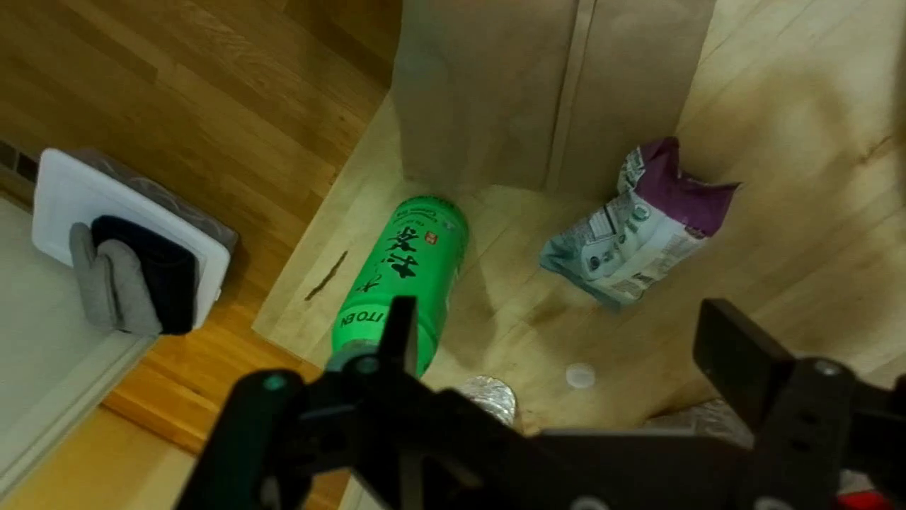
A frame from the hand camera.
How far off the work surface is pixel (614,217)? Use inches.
1.0 in
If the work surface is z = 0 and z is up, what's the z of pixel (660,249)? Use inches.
2.4 in
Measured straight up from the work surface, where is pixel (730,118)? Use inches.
0.0 in
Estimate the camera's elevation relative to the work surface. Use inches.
14.5 in
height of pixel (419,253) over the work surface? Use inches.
3.3 in
